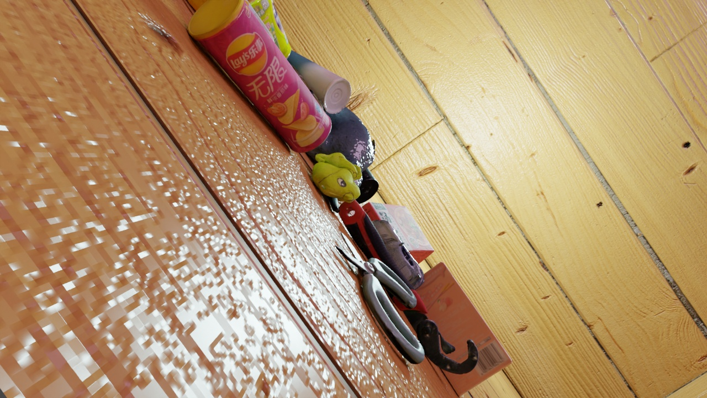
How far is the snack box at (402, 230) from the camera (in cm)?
86.6
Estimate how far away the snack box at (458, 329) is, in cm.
68.2
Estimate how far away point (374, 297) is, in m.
0.547
